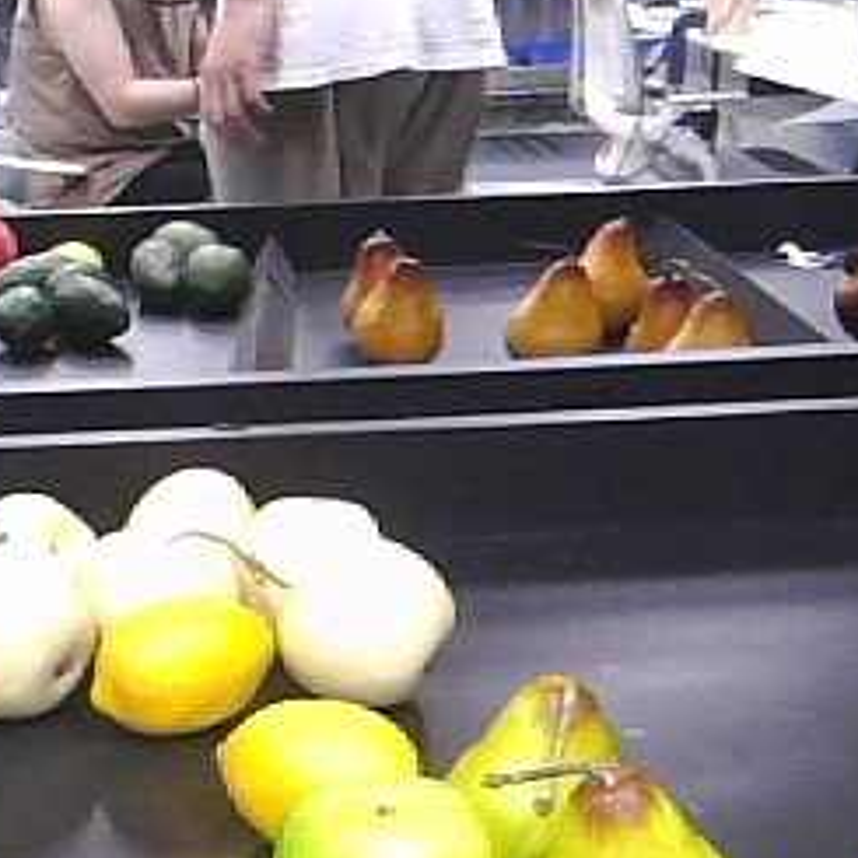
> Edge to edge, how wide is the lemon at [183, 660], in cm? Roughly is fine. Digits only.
8
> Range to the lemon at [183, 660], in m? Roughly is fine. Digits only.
0.79
